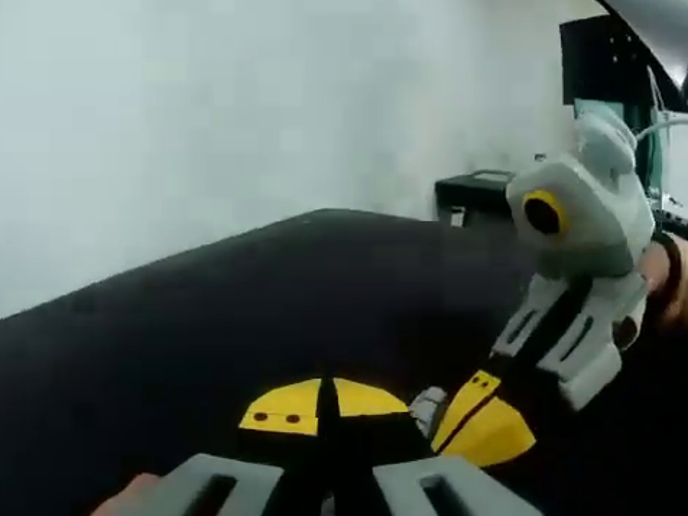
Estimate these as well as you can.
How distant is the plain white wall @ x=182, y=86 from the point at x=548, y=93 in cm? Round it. ~226 centimetres.
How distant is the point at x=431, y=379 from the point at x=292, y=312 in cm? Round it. ~14 centimetres.
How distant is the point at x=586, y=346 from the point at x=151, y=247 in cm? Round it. ~46 centimetres.
